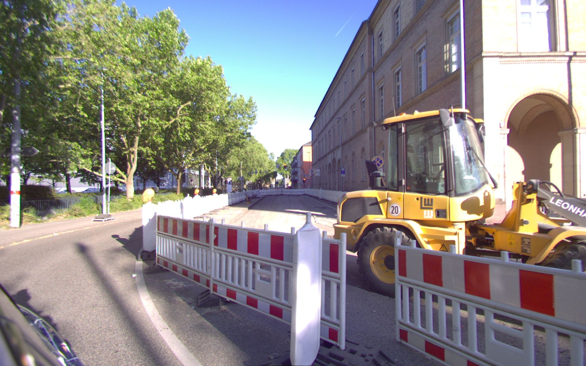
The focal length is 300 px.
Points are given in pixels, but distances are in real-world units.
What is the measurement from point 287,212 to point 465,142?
1692 centimetres

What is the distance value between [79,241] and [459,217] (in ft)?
34.8

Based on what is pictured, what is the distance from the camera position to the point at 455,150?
4198mm

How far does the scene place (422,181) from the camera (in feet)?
15.0

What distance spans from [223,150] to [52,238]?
95.2 ft

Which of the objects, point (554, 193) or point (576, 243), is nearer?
point (576, 243)

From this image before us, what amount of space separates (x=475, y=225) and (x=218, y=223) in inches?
436

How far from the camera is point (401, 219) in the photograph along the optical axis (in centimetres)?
459

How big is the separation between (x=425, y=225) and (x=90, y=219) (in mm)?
17470

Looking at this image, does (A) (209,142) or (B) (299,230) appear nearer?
(B) (299,230)

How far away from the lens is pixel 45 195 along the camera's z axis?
23.3 m

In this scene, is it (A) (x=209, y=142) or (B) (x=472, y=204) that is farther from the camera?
(A) (x=209, y=142)

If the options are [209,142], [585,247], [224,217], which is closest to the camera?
[585,247]

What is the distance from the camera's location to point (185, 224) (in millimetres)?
12580

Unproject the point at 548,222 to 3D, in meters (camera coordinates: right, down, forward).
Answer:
(3.21, 0.49, 3.76)

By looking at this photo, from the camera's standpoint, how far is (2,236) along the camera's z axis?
1000 centimetres

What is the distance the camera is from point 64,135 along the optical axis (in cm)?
2487

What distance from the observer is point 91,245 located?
8.68 metres

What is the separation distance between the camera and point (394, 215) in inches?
185

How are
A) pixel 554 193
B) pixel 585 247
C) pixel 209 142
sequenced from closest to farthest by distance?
pixel 585 247, pixel 554 193, pixel 209 142

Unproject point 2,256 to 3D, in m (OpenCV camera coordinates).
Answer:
(-6.91, 1.74, 7.36)

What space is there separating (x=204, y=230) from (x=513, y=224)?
10.1 meters

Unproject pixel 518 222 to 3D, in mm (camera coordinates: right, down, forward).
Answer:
(3017, 522, 3992)
